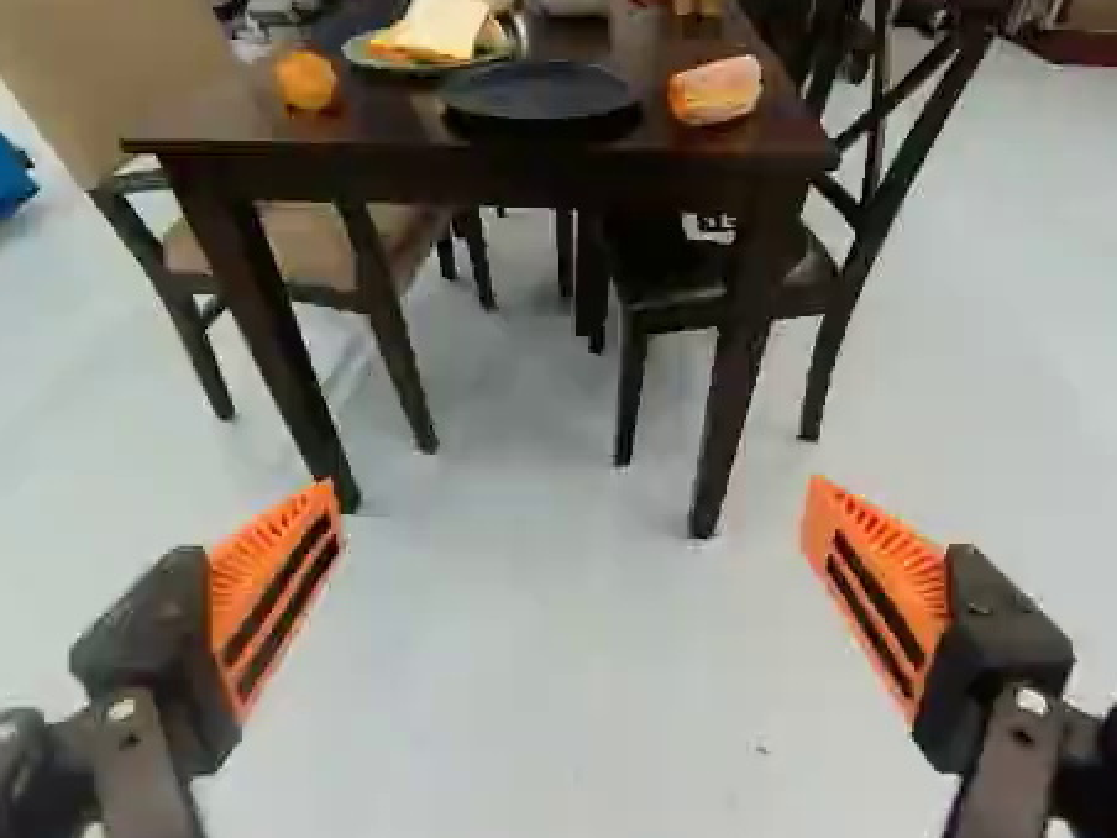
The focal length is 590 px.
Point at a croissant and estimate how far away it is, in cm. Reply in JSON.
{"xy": [717, 87], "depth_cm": 63.3}
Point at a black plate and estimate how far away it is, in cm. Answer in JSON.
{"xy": [537, 92], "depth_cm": 75.0}
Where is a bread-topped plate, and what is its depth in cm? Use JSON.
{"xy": [404, 63], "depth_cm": 84.1}
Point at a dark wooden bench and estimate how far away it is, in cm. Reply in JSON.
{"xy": [349, 127], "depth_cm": 66.3}
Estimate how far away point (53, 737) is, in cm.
10.3
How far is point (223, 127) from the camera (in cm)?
66.5
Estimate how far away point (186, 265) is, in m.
1.03
